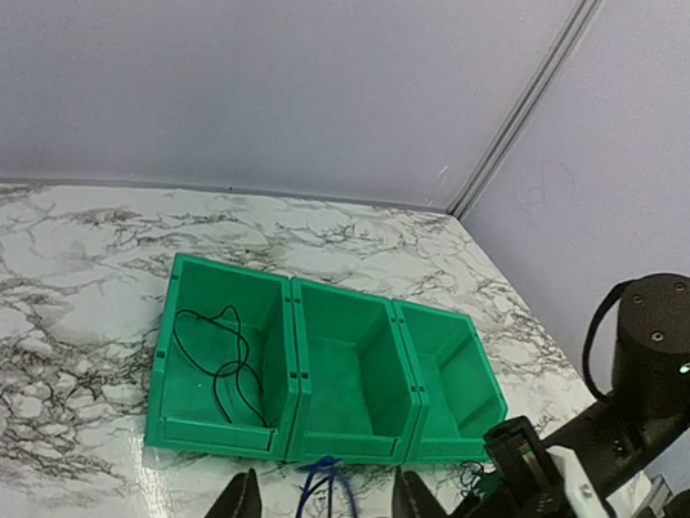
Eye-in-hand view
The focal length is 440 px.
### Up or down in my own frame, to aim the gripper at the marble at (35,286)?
It's down.

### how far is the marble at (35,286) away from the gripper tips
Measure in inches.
Something like 17.2 in.

